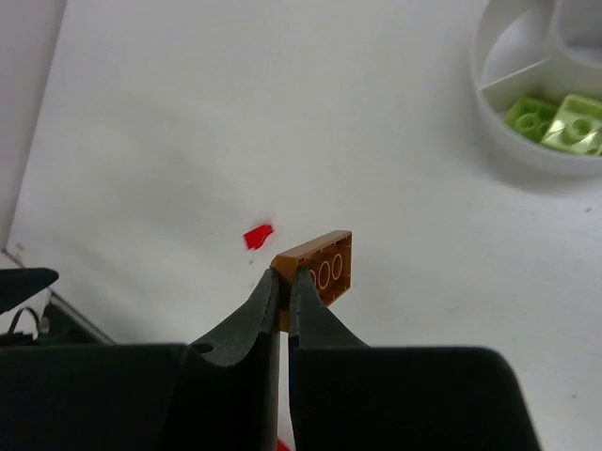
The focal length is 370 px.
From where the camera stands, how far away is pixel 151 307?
20.17 inches

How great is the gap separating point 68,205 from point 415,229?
563 millimetres

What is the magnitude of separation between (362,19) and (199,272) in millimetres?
347

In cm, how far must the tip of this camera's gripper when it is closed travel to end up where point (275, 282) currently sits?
2.5

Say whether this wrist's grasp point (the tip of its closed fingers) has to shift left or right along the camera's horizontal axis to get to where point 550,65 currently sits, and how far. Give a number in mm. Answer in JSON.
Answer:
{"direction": "right", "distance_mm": 156}

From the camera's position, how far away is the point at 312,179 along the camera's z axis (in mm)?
404

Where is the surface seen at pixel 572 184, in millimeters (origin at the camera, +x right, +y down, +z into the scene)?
(217, -35, 296)

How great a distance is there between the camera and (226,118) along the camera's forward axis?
463 millimetres

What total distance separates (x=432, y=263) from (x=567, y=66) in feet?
0.61

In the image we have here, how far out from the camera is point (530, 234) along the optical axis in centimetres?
30.8

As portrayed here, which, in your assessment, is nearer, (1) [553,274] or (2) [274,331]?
(2) [274,331]

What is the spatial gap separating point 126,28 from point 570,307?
66.3 cm

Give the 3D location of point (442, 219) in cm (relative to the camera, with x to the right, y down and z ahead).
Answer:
(12.8, -0.8, 34.1)

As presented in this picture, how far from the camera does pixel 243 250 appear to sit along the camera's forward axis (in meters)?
0.44

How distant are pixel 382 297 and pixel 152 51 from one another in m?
0.47

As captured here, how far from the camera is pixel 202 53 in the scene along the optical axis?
1.592 ft

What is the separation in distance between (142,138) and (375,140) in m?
0.35

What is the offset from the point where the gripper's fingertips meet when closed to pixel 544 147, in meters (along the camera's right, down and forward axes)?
(0.161, -0.072, 0.088)

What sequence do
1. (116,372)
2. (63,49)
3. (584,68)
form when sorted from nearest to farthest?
1. (116,372)
2. (584,68)
3. (63,49)

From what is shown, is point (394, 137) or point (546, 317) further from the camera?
point (394, 137)

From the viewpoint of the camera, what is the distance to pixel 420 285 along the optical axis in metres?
0.35

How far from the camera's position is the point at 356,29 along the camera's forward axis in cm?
38.6

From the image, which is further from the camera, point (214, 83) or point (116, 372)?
point (214, 83)

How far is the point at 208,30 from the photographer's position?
482 millimetres

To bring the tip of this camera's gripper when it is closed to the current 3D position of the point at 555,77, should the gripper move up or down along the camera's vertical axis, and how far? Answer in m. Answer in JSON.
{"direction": "up", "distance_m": 0.114}

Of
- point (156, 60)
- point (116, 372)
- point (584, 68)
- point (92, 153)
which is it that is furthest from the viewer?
point (92, 153)

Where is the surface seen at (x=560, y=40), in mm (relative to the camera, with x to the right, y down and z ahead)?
(143, -104, 204)
